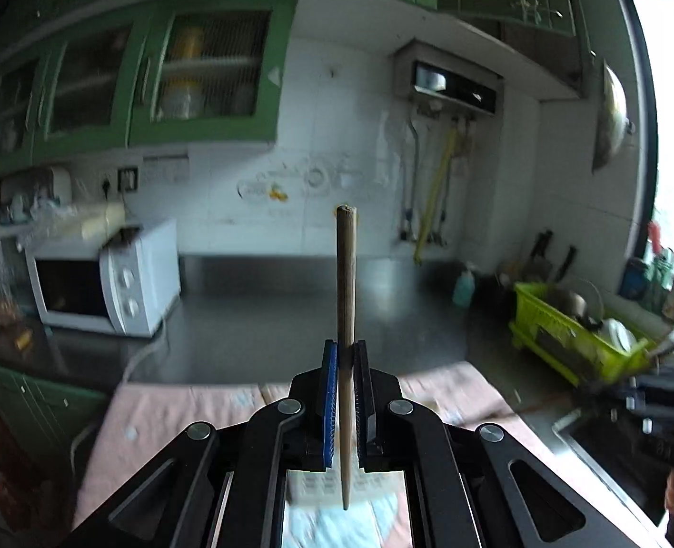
Please give distance of the wooden chopstick located at (345, 272) from the pink cloth located at (163, 413). Answer in metres. Roughly is fine.
~0.50 metres
Give an estimate of the distance between the spot at (158, 279) and the spot at (232, 316). Answer in metres. Roughly is fine.
~0.24 metres
Would you say the wooden chopstick located at (345, 272) is behind the pink cloth located at (163, 413), depth-wise, from the camera's view? (yes/no)
No
Guess how far the spot at (427, 145) is from the lens. Answer in metres. Roughly is fine.
~0.99 metres
